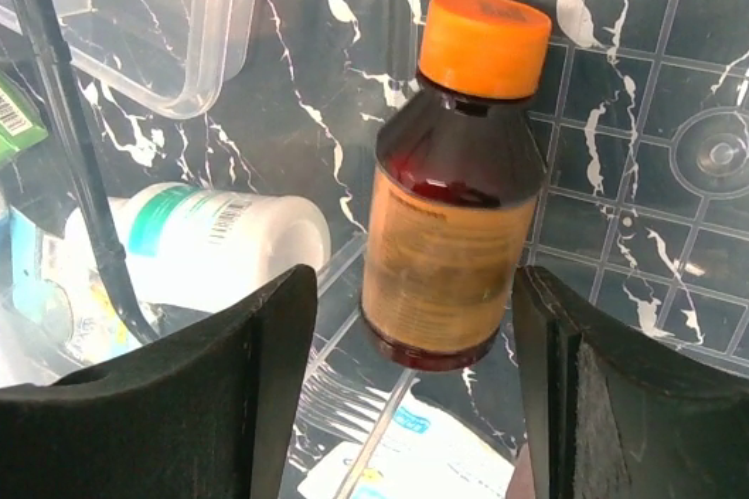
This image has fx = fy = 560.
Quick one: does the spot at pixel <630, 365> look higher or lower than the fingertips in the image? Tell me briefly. In the image, the spot at pixel <630, 365> appears lower than the fingertips.
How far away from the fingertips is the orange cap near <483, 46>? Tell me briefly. Right now, the orange cap near <483, 46> is 6.2 centimeters from the gripper tips.
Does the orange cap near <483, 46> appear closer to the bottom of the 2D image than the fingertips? No.
